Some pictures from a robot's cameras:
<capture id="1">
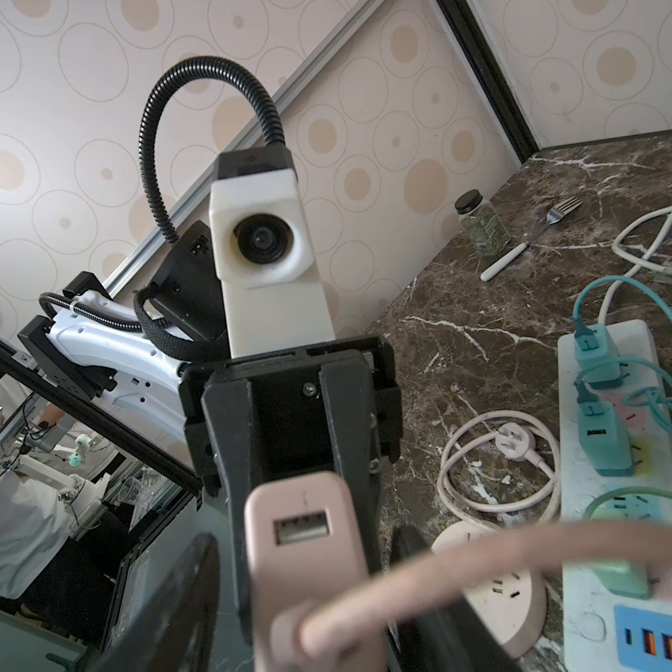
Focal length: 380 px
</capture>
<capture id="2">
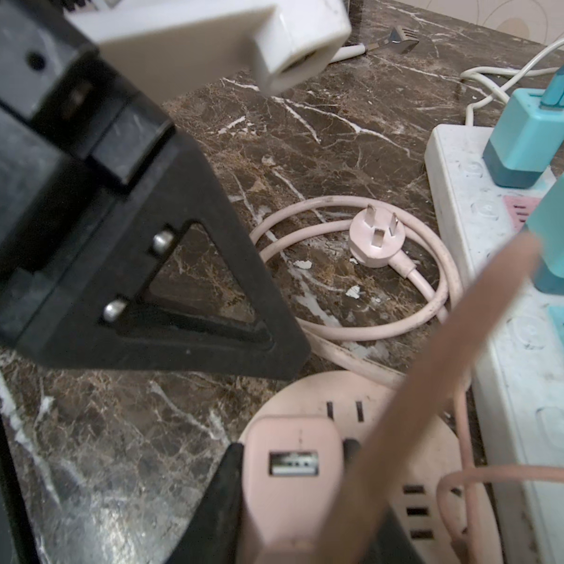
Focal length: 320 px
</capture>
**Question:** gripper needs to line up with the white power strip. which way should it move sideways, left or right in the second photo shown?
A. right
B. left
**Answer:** A

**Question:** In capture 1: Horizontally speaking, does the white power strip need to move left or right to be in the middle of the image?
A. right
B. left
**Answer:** B

